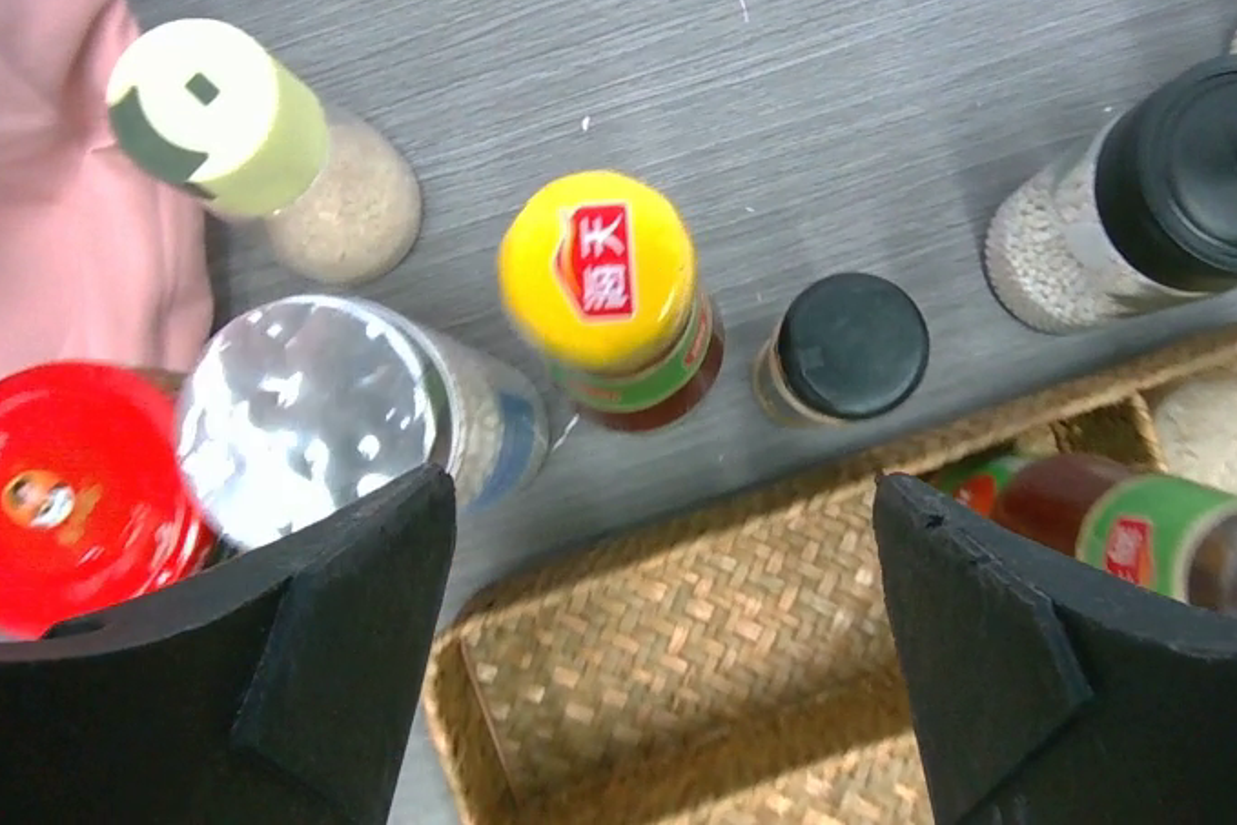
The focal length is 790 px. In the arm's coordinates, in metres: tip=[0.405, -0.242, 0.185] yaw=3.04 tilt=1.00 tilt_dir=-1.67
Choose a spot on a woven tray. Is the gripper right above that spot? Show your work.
Woven tray: at (662, 680)
Spot straight below the gripper: (667, 490)
Offset right in the image ≈ -0.002 m
Offset up in the image ≈ -0.074 m
Image right, in the arm's axes = (cos(yaw), sin(yaw)) = (cos(3.04), sin(3.04)) = (-0.995, 0.101)
Image up, in the arm's axes = (-sin(yaw), cos(yaw)) = (-0.101, -0.995)
Move = offset right · image right + offset up · image up = -0.002 · (-0.995, 0.101) + (-0.074) · (-0.101, -0.995) = (0.009, 0.073) m
Target = tip + move = (0.405, -0.242) + (0.009, 0.073) = (0.414, -0.169) m
Distance to move = √(0.009² + 0.073²) = 0.074 m
Lined up (within 0.02 m)? 0.074 ≥ 0.02, so no
